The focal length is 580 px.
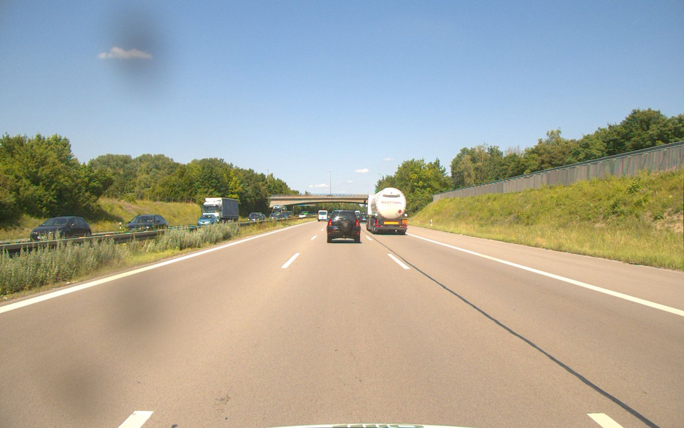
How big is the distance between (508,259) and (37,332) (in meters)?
15.8

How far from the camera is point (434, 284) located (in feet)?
41.8

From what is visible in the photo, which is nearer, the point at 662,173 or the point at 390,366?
the point at 390,366

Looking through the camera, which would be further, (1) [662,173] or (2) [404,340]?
(1) [662,173]

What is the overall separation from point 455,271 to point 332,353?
989 centimetres

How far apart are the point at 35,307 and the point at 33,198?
55.3m

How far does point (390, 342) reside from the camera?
6862 mm

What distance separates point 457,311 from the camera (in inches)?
356

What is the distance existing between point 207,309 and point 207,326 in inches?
48.4

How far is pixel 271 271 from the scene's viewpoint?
1515 centimetres

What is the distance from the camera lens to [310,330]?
7.63m

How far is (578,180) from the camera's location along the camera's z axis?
44.8m

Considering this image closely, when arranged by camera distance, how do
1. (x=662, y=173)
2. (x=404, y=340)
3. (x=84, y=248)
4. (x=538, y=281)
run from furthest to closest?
(x=662, y=173) > (x=84, y=248) > (x=538, y=281) > (x=404, y=340)

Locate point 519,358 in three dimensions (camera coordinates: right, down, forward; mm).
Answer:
(1869, 1529, 6243)

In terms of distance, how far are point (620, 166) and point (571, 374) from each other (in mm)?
37006

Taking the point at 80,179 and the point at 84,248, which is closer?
the point at 84,248

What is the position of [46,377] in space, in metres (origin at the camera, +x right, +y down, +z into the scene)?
(-2.76, 1.46, 5.28)

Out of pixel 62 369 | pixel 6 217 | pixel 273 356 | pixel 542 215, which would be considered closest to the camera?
pixel 62 369

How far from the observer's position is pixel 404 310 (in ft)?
30.3

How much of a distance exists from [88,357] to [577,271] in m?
13.4

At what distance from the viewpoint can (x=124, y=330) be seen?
24.3 feet

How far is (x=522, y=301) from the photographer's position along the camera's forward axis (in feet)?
34.1

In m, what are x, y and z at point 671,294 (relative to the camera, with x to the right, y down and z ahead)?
(6.55, 1.61, 11.61)
